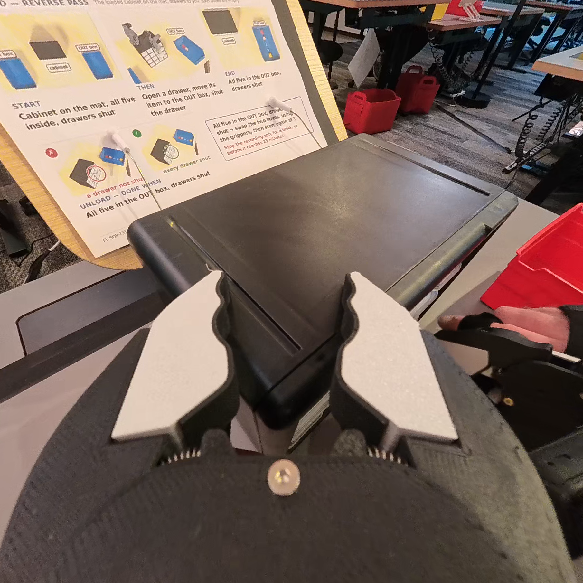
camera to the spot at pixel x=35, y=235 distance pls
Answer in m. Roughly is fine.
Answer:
Looks like 1.4 m.
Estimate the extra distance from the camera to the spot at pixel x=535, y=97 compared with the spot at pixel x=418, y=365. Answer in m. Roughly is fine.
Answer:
Depth difference is 3.6 m.
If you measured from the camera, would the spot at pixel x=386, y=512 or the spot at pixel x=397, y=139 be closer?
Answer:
The spot at pixel x=386, y=512 is nearer the lens.
